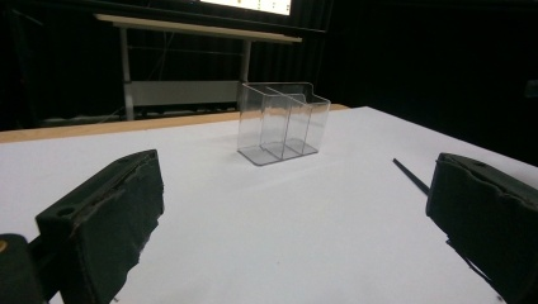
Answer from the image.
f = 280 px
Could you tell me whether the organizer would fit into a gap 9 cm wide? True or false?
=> false
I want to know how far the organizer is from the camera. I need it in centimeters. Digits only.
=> 37.5
